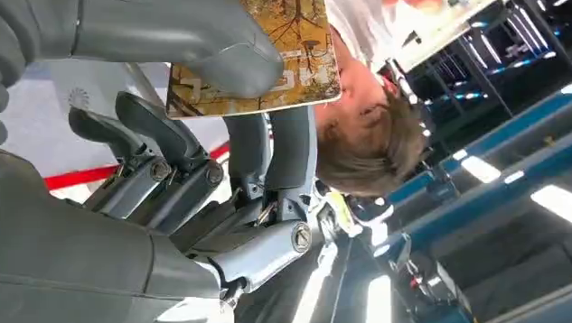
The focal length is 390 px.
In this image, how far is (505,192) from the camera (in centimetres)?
356.6

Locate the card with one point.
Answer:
[295, 15]

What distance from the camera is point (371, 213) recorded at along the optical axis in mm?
2216

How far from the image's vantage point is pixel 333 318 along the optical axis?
328.0 centimetres

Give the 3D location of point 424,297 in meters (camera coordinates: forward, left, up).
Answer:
(2.178, -0.759, -0.748)

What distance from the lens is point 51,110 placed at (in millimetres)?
2528

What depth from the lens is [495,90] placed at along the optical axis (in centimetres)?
572.0

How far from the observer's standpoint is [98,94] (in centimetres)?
145.8

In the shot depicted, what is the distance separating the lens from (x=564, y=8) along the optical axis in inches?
201.67

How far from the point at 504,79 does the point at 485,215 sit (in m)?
3.000

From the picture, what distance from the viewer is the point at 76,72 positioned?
1.464 m

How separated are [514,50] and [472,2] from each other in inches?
143.61

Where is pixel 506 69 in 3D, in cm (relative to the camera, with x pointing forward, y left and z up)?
(571.3, -321.4, 134.2)

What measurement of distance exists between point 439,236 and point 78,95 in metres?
3.406

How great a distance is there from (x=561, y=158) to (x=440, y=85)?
2995 millimetres
